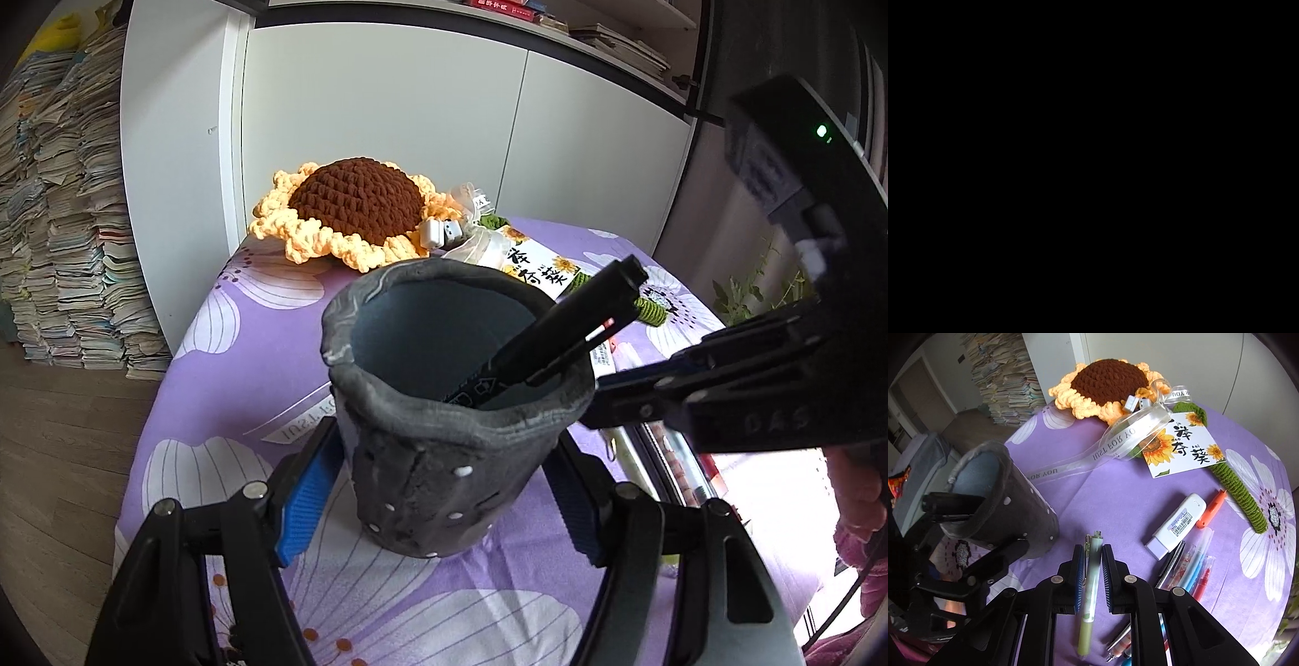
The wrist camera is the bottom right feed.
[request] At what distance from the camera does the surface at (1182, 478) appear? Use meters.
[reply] About 0.167m.
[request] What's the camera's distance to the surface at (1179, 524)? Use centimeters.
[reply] About 13.1cm.
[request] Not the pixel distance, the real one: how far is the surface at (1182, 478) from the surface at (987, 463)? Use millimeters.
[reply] About 199mm.
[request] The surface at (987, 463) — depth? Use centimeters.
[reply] About 9.4cm.
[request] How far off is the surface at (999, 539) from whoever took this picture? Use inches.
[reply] About 3.5in.
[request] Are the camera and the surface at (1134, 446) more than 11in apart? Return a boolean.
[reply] False
